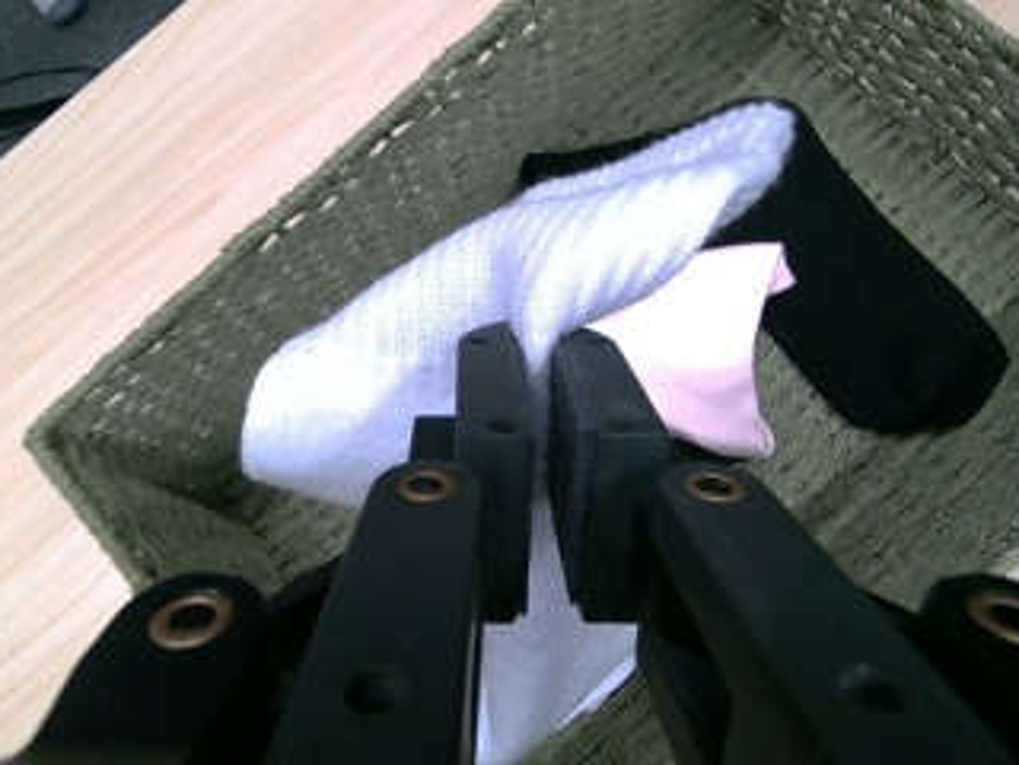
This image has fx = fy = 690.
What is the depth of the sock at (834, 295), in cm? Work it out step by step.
Physical span ≈ 7.9 cm
Edge pixels: (780, 344), (901, 236)
Apparent span = √((901 − 780)² + (344 − 236)²) = 162 px
Distance = focal length × physical span ÷ apparent span = 690 × 7.9 ÷ 162 = 33.6 cm
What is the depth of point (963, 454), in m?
0.306
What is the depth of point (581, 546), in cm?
8.8
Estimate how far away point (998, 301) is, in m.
0.319
